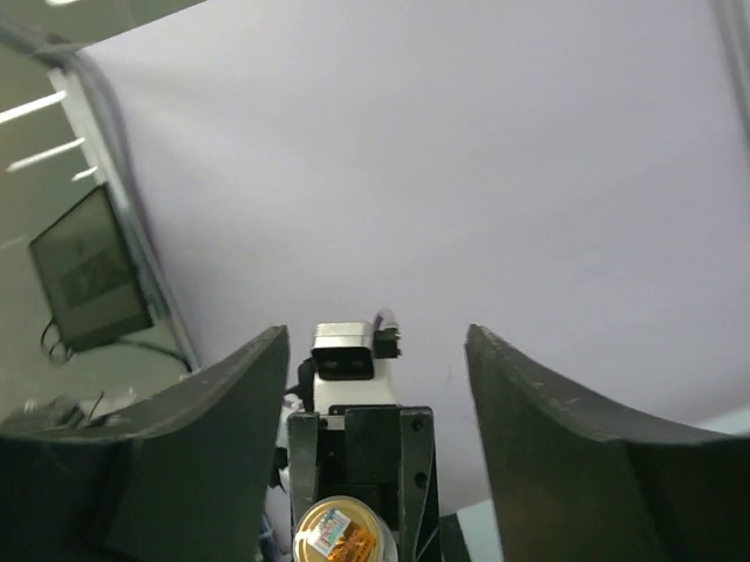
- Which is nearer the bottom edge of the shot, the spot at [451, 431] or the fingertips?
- the spot at [451, 431]
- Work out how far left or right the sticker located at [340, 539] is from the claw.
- left by 17 millimetres
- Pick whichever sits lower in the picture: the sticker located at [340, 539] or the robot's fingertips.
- the sticker located at [340, 539]
